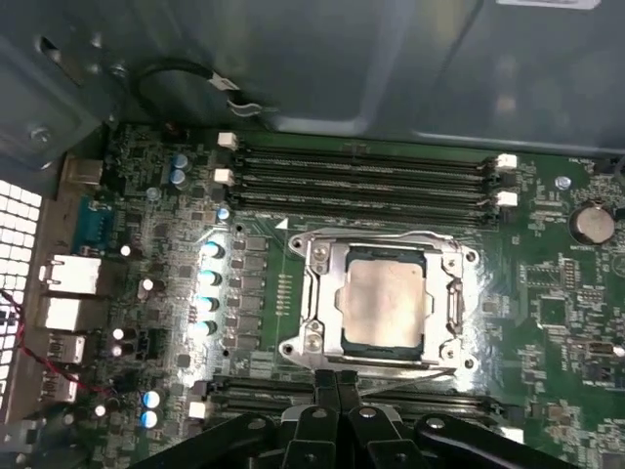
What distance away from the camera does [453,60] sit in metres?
0.150

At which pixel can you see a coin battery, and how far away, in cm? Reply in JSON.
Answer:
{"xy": [592, 223], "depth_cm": 20.6}

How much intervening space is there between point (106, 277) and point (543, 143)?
239 mm

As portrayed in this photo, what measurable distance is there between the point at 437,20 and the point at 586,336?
0.585 feet

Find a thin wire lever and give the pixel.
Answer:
(392, 235)

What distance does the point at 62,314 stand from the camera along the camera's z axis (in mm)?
176

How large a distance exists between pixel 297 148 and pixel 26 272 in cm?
14.3

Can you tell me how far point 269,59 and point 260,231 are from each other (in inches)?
3.41

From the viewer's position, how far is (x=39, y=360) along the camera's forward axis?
155mm

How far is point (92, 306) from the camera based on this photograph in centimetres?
18.6

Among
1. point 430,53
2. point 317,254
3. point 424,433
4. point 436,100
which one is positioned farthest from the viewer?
point 317,254

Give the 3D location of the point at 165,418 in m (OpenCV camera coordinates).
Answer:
(-0.073, 0.091, 0.194)

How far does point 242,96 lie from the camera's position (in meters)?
0.193

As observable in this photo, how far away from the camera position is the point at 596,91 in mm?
161

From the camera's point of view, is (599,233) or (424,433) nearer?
(424,433)

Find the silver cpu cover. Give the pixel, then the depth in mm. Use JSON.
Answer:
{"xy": [319, 293], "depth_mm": 200}

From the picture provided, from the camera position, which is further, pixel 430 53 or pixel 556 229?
pixel 556 229

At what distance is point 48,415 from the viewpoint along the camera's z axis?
0.603 feet

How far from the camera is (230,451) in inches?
3.75

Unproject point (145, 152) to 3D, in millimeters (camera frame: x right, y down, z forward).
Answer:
(-93, -48, 218)
